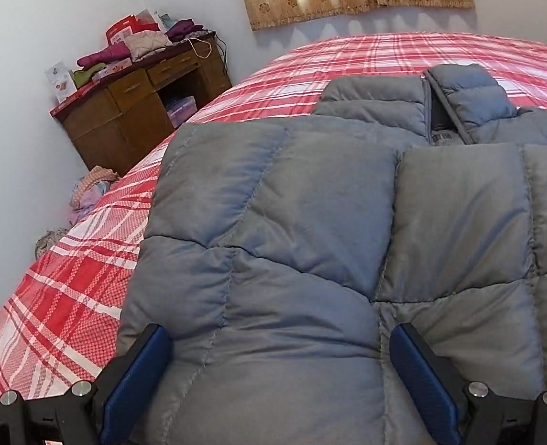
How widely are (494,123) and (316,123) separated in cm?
15.0

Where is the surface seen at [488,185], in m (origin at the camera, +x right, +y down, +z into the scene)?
(0.093, -0.018, 0.102)

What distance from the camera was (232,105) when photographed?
47.6cm

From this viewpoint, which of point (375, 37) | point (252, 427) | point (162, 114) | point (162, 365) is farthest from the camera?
point (162, 114)

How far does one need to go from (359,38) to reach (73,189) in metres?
1.764

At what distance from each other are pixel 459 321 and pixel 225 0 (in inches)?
93.98

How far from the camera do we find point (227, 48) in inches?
78.32

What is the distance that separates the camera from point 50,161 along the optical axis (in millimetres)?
1381

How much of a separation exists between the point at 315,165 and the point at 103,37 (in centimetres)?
235.1

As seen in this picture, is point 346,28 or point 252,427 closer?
point 252,427

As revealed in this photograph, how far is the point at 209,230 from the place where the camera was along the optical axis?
0.121 metres

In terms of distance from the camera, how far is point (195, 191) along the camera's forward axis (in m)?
0.134

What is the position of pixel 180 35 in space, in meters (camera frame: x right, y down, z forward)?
(-0.646, -1.320, 1.683)

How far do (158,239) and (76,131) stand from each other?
181.3 cm

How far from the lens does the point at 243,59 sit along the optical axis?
2.029 meters

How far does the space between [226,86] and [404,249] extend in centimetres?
226.8

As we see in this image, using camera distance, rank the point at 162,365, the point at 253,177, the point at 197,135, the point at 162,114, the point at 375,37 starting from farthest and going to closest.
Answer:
the point at 162,114 > the point at 375,37 > the point at 197,135 > the point at 253,177 > the point at 162,365

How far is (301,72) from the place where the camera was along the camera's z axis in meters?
0.585

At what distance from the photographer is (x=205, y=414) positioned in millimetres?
75

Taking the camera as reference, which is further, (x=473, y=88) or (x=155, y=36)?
(x=155, y=36)

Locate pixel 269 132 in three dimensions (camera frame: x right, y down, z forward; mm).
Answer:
(-2, -49, 156)

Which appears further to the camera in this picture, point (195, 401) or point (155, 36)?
point (155, 36)

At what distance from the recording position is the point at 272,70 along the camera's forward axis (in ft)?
2.261
